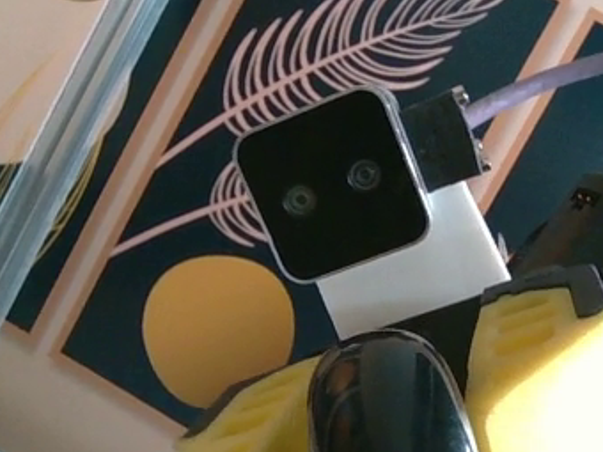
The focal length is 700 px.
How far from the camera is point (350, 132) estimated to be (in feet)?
0.58

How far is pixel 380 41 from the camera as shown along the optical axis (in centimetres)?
78.3

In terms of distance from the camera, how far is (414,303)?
18.2cm

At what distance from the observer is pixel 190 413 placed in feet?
2.64

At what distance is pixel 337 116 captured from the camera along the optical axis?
0.18 m

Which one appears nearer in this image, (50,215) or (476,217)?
(476,217)

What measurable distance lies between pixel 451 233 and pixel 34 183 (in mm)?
741

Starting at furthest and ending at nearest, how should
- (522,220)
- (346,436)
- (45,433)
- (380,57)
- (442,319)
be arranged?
(45,433), (380,57), (522,220), (442,319), (346,436)

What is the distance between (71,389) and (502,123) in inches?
22.60

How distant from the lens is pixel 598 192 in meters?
0.24

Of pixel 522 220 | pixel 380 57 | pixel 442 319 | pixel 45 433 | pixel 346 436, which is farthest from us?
pixel 45 433

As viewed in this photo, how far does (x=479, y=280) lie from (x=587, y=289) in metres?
0.05

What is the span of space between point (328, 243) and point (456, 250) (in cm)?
3.3

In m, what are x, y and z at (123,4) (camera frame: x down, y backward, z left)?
(-0.240, -0.830, 0.191)

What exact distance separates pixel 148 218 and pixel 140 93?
14.2 cm

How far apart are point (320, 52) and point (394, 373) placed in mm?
744

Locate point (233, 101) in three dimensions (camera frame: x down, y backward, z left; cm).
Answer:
(-13.6, -81.8, 7.3)

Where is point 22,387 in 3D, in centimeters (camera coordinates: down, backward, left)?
(19.0, -85.4, 32.3)

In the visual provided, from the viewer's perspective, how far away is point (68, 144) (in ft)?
2.76

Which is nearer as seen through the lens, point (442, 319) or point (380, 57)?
point (442, 319)

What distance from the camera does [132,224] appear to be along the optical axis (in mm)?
836

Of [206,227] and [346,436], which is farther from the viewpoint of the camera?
[206,227]

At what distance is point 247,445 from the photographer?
0.12m
